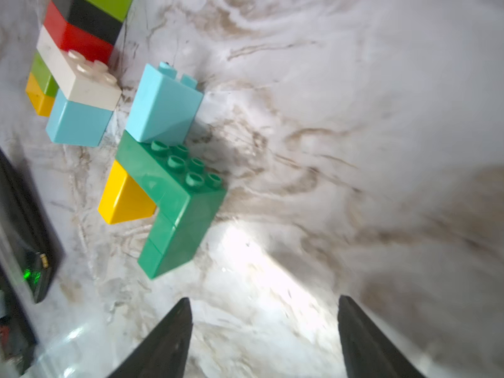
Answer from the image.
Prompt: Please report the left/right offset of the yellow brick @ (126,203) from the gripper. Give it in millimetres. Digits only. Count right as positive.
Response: -93

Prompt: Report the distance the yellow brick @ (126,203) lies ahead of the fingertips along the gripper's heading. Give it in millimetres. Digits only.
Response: 57

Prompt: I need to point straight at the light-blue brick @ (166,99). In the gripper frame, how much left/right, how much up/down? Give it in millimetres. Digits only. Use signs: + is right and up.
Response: [-58, 76]

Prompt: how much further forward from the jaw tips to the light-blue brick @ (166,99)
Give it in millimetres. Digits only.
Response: 66

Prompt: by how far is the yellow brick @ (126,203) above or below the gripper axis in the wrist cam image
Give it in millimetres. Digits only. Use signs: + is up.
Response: 17

